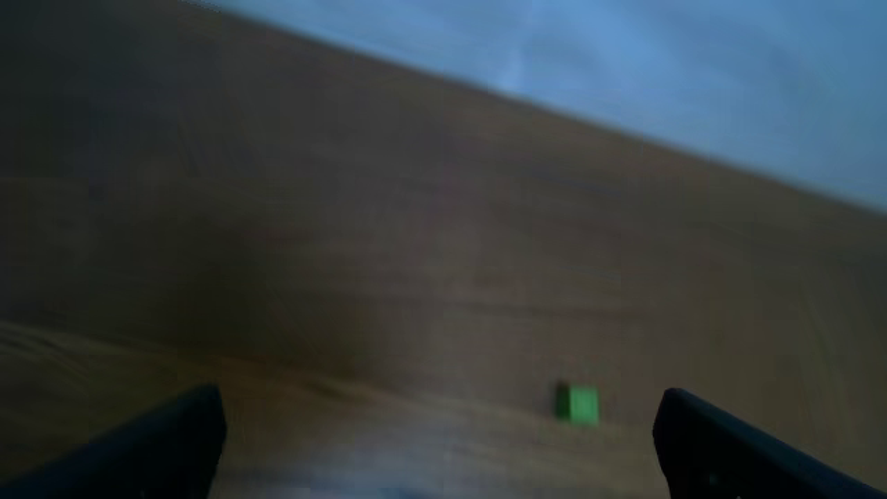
1. How far to the left or right of where the gripper is pointing is the green cube near 578,404?
12 cm right
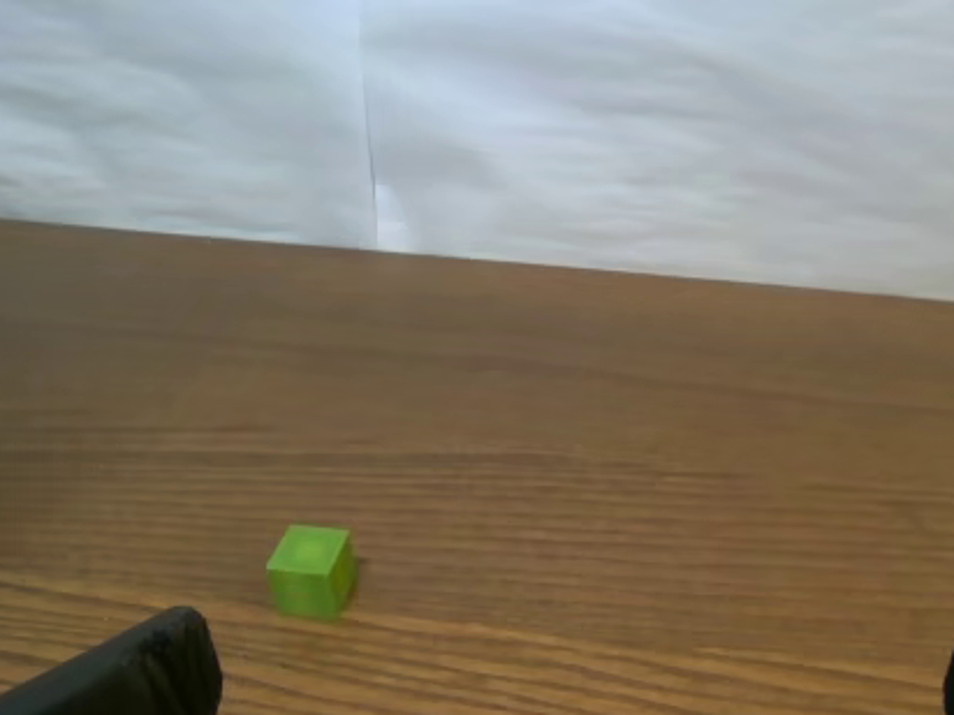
2. How far to the left or right of where the gripper is pointing is the green cube?
11 cm left
